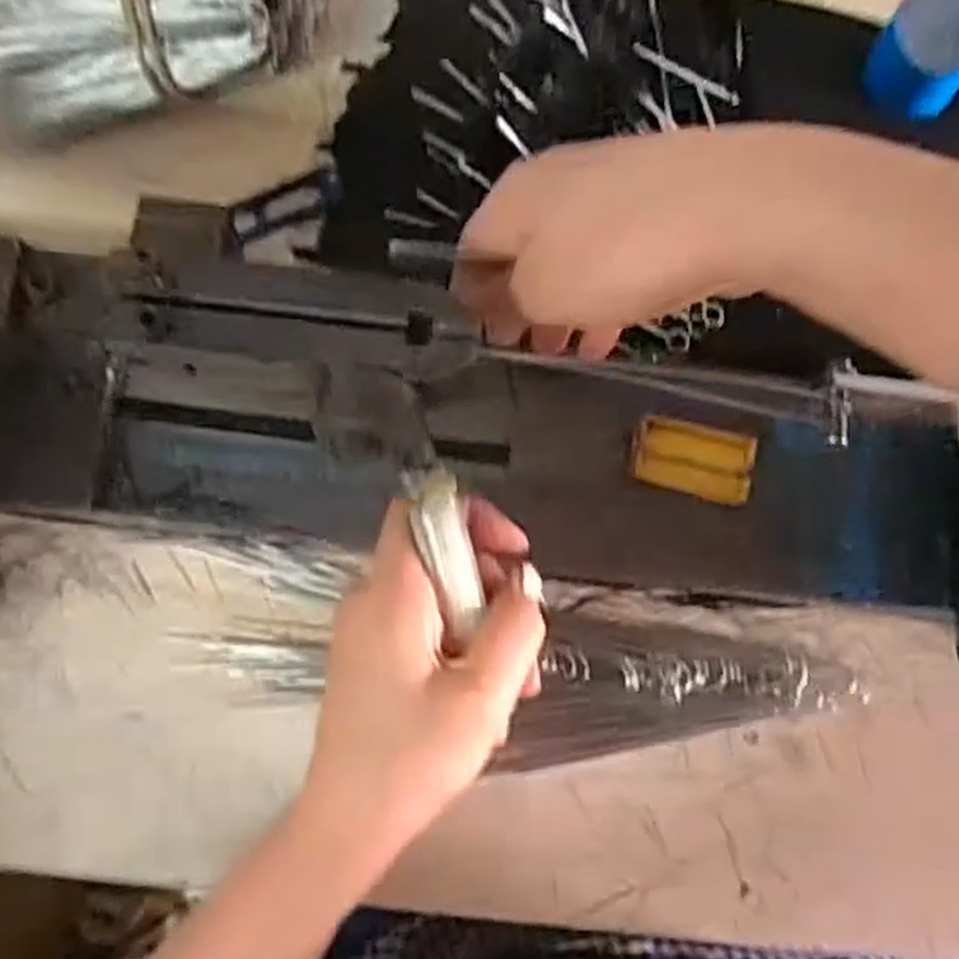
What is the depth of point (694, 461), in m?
0.389
